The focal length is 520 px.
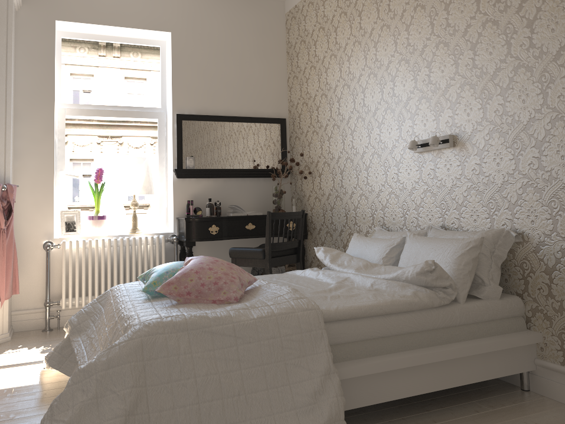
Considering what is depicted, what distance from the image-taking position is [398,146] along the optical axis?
3379 millimetres

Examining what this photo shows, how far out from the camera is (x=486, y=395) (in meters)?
2.48

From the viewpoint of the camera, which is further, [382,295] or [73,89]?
[73,89]

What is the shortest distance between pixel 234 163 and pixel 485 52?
264 centimetres

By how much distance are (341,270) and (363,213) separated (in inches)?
36.8

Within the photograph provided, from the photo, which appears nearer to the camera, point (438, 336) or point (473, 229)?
point (438, 336)

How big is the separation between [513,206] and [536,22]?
0.88 m

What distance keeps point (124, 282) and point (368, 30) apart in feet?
9.15

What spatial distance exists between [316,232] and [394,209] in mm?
1177

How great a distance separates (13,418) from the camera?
94.8 inches

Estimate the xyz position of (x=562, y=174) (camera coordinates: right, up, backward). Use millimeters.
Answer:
(1236, 165, -2284)

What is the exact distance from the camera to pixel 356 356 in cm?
214

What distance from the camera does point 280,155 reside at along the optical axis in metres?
4.96

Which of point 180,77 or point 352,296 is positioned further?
point 180,77

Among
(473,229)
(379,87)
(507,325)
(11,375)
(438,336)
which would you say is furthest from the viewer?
(379,87)

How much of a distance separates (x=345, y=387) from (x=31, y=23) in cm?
376

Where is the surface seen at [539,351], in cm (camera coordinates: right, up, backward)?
(119, -64, -247)

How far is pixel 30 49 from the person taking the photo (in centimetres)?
411

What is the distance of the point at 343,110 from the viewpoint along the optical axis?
13.2 ft

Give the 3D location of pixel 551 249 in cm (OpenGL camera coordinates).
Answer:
(121, -17, -236)

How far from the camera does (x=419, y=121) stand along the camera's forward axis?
10.4 ft

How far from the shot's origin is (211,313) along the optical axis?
1968 mm

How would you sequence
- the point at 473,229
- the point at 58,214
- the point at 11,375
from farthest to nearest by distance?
1. the point at 58,214
2. the point at 11,375
3. the point at 473,229
